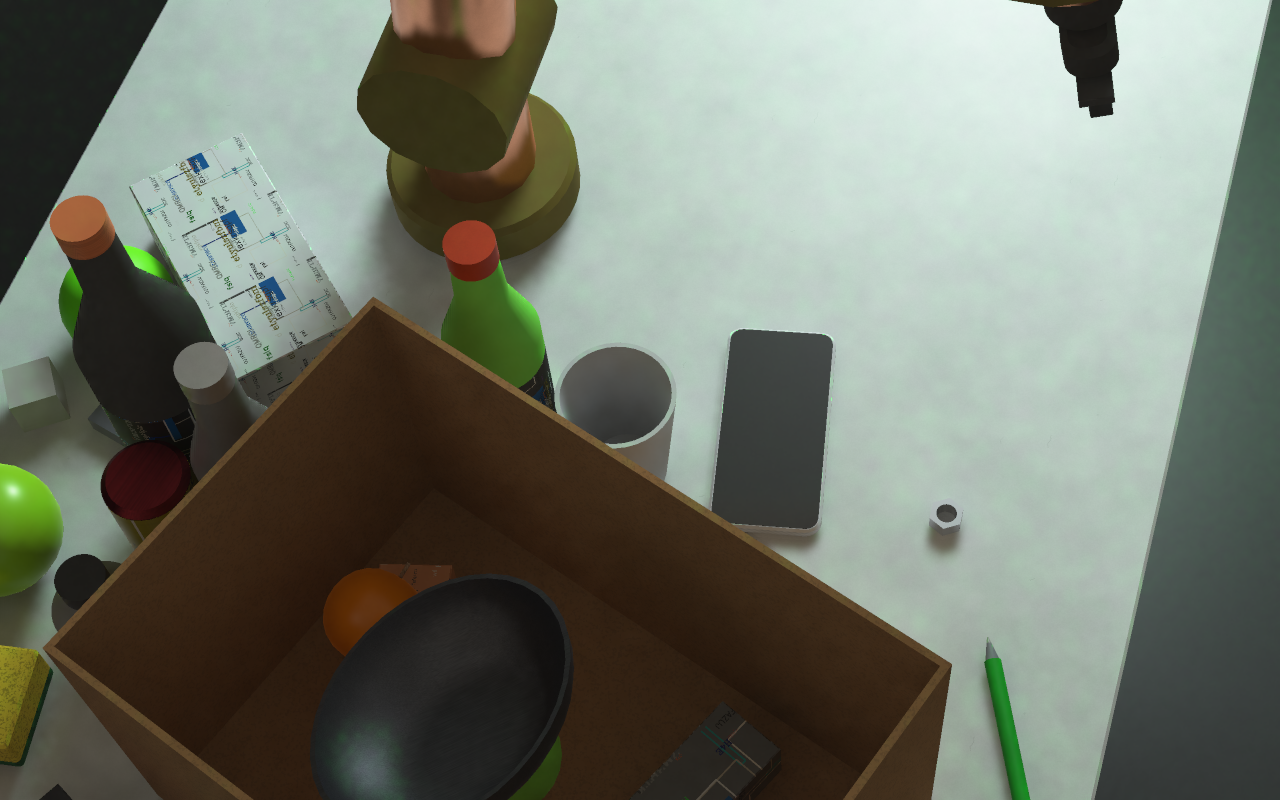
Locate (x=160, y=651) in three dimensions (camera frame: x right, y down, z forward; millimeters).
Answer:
(-266, 140, 1157)

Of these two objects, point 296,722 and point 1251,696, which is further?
point 1251,696

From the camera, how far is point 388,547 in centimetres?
132.3

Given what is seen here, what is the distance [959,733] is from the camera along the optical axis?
1238 mm

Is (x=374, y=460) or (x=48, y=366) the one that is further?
(x=48, y=366)

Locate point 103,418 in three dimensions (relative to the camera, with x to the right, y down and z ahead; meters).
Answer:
(-0.354, 0.012, 1.374)

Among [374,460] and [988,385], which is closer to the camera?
[374,460]

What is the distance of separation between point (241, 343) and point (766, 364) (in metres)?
0.340

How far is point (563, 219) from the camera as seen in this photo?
143.7 cm

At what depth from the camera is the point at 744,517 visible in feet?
4.301

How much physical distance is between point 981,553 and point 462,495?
0.327 meters

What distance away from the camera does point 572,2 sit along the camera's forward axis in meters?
1.546

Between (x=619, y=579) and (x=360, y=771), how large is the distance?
8.62 inches

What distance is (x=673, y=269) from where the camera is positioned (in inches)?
55.88

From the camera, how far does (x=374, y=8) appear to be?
1556mm

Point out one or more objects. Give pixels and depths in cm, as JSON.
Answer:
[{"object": "bowl", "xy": [447, 696], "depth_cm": 111.7}, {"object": "phone", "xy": [773, 431], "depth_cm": 134.1}]

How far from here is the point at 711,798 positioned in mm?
1188

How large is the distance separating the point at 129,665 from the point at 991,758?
0.499 metres
